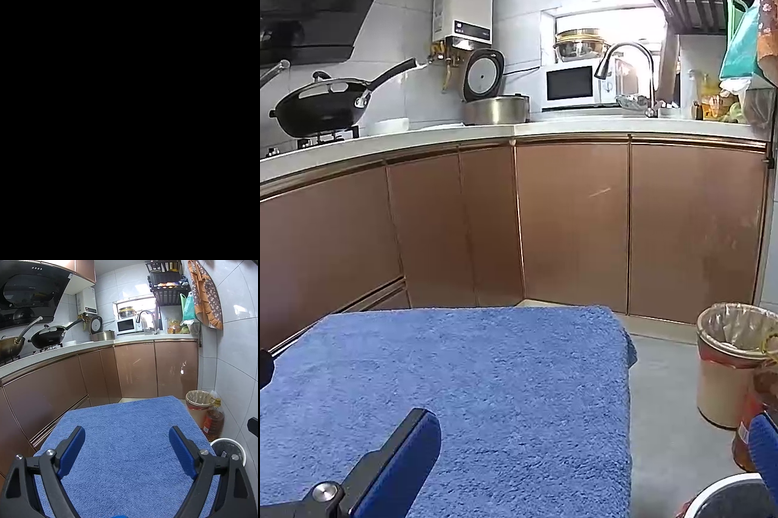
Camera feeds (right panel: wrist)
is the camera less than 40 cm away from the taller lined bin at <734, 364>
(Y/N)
N.
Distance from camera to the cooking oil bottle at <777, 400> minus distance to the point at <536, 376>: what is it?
16.6 cm.
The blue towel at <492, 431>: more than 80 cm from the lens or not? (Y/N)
N.
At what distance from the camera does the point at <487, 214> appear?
130.5 cm.
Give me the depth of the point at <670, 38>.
138.2 cm.
